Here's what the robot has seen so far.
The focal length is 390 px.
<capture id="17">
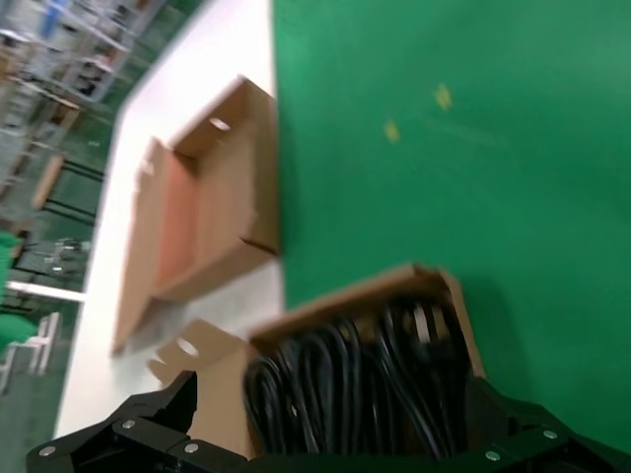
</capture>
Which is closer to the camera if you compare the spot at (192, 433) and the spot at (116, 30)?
the spot at (192, 433)

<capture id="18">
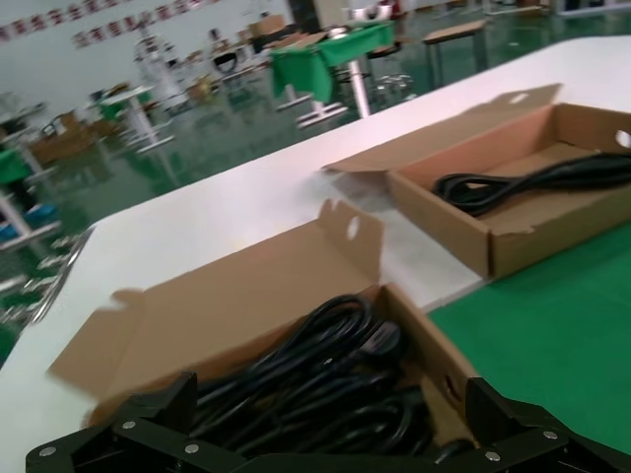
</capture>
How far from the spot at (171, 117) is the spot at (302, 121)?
approx. 308.1 cm

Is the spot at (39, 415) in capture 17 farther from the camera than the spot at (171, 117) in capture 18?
no

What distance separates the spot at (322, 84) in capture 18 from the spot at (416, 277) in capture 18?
approx. 294.6 cm

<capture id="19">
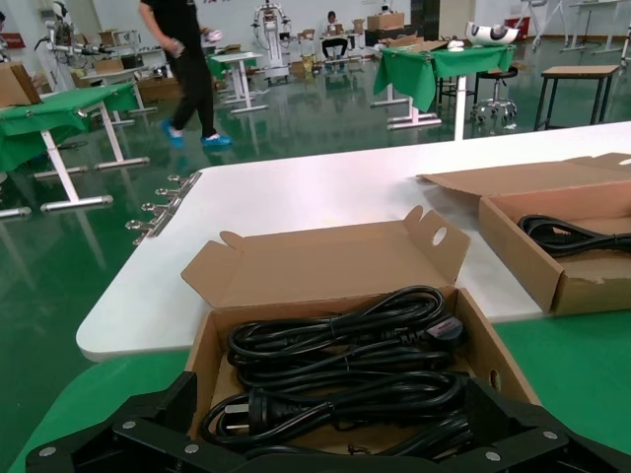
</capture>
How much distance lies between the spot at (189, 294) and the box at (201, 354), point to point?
approx. 16.2 cm

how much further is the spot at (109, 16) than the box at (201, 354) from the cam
approx. 570.2 cm

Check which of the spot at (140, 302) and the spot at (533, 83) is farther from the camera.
the spot at (533, 83)

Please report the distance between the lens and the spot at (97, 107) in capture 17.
approx. 405.1 cm

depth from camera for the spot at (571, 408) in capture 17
approx. 21.0 cm

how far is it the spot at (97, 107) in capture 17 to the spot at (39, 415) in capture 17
approx. 296.4 cm

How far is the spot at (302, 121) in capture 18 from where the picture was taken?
approx. 402.4 cm

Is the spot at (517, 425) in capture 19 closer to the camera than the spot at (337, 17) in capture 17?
yes

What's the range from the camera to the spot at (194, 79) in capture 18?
approx. 591.2 cm

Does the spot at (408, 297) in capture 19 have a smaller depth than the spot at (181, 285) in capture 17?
yes

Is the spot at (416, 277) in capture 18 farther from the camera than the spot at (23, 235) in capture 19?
no

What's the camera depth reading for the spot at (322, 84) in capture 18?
approx. 305.1 cm

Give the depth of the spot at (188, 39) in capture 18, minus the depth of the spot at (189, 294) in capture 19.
525.4 cm

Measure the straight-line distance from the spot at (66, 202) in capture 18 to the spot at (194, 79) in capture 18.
approx. 286.6 cm

